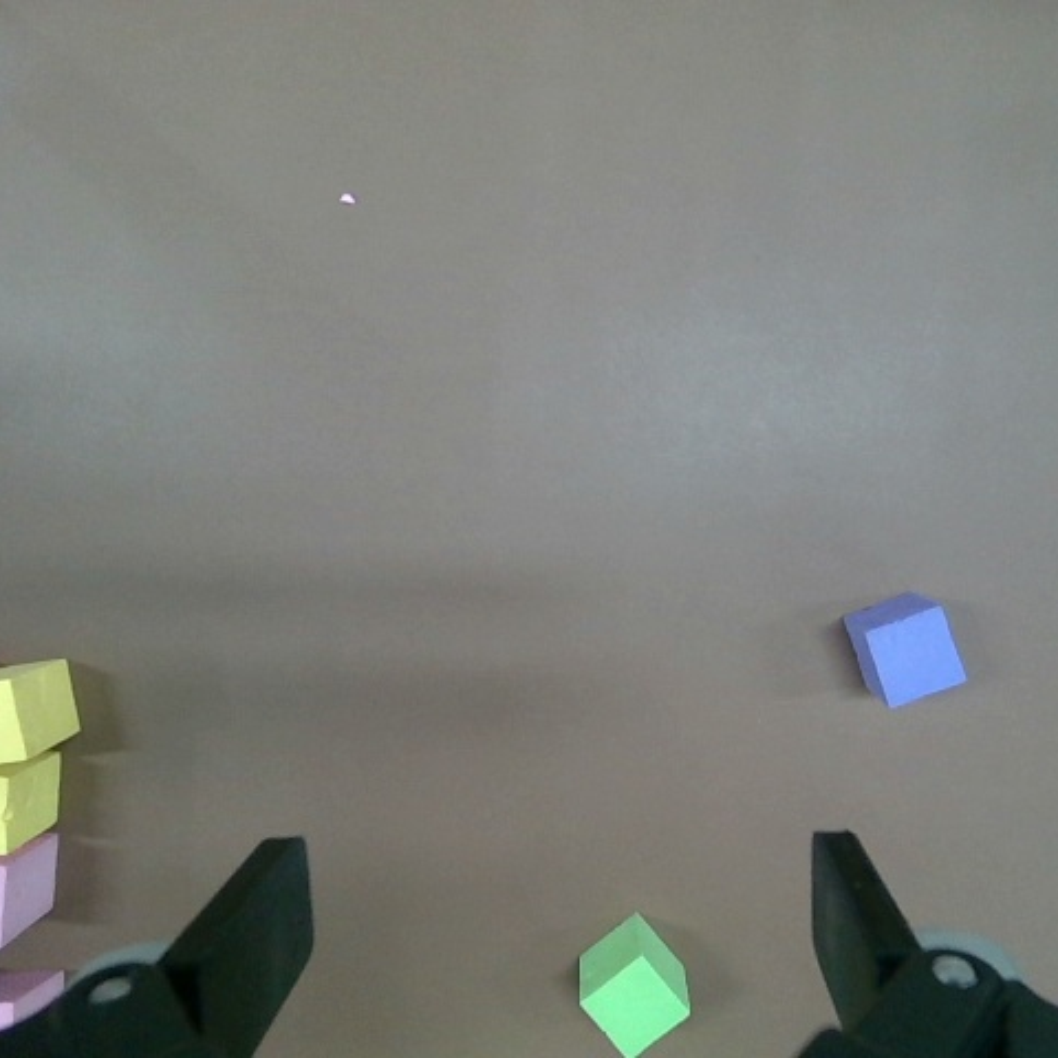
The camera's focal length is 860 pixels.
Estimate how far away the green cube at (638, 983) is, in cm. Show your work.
True span ≈ 7.7 cm
Edges: (593, 1019), (674, 955)
Apparent span = √((674 - 593)² + (1019 - 955)²) = 103 px
Distance from the camera = focal length × true span / apparent span = 860 × 7.7 / 103 = 64.3 cm
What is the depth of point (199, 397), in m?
0.64
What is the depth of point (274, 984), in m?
0.13
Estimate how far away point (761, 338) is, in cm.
64.1
